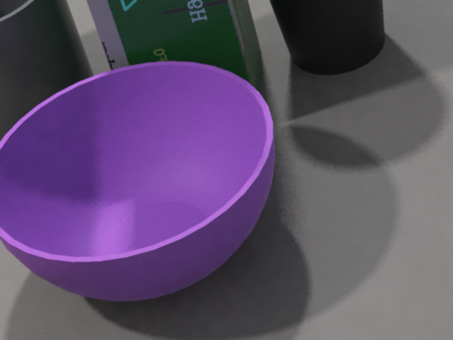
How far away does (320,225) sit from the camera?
2.249 ft

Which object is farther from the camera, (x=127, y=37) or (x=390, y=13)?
(x=390, y=13)

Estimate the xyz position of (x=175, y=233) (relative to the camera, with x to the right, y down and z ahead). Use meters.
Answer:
(-0.026, 0.032, 0.699)

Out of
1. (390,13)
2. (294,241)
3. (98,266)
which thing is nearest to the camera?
(98,266)

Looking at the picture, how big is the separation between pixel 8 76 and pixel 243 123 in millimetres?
138

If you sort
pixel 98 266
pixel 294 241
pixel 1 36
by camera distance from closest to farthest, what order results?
pixel 98 266, pixel 294 241, pixel 1 36

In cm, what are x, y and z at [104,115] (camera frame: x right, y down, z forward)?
(-6.3, -2.8, 72.5)

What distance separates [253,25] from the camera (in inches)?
31.48

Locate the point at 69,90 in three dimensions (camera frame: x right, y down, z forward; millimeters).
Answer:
(-80, -40, 713)

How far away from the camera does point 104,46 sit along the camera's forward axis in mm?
717

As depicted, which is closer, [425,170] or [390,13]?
[425,170]

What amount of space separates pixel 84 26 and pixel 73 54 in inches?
3.82

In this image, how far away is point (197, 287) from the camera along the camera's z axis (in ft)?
2.21

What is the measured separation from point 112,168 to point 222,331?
0.12 metres

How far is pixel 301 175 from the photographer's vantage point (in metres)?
0.72

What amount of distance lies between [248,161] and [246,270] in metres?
0.06

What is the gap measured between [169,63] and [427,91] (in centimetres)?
14.0

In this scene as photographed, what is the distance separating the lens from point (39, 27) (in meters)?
0.75

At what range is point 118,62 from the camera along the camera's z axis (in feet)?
2.37

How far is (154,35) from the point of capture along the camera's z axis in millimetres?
713

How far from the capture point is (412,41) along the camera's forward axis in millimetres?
781

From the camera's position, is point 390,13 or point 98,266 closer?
point 98,266

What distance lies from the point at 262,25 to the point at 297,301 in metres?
0.23
